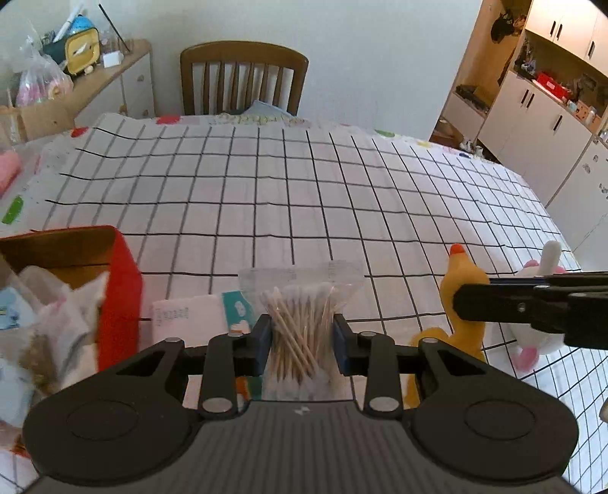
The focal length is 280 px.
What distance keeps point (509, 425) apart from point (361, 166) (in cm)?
39.1

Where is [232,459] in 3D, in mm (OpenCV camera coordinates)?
(-13, 40, 43)

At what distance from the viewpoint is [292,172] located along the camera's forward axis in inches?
14.13

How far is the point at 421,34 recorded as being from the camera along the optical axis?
2.704 feet

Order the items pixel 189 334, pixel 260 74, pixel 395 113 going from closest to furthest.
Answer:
pixel 189 334 < pixel 260 74 < pixel 395 113

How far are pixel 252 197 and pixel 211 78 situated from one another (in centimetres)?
84.2

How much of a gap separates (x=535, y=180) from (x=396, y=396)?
2.426 metres

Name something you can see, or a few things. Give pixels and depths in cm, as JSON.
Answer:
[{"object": "wooden chair", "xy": [244, 52], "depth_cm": 76.9}, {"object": "swab bag", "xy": [304, 300], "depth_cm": 15.9}, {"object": "cloth-covered table", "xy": [304, 189], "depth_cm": 34.2}]

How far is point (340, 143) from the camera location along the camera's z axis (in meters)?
0.424

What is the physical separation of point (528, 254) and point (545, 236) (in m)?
0.123

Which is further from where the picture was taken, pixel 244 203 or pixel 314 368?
pixel 244 203

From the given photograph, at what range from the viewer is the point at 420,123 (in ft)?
3.908

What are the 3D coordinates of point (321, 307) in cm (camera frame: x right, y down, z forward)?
(1.1, 3.0, 15.7)

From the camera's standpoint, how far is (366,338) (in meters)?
0.102

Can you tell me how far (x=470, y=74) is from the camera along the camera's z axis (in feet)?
7.082

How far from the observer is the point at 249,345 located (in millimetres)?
104

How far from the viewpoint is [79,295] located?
144 millimetres

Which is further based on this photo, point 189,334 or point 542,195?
point 542,195
